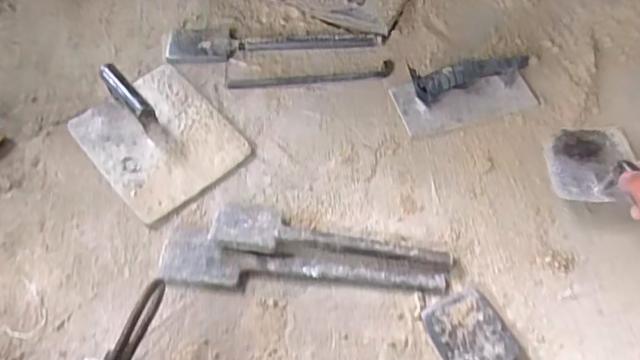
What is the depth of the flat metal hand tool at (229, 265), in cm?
59.7
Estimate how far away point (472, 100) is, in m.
0.65
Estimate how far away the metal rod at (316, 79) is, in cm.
74.1
